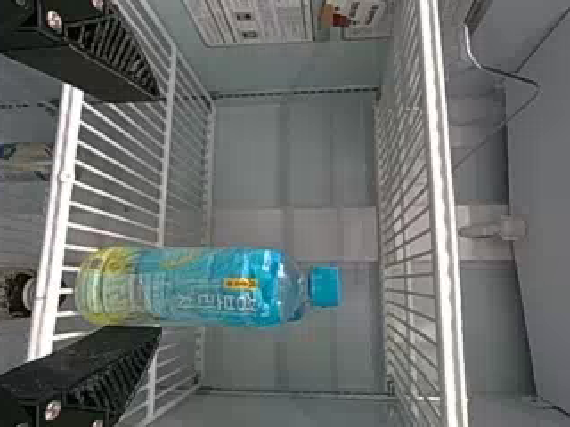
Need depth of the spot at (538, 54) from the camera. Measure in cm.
It's roughly 49.0 cm from the lens.
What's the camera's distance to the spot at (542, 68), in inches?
Roughly 18.9 in.
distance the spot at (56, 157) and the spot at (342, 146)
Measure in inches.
Straight line: 17.1 in.
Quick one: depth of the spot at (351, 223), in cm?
That's 60.0 cm.
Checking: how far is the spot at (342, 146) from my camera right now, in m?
Around 0.635 m.
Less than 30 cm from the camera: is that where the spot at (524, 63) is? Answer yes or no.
No.
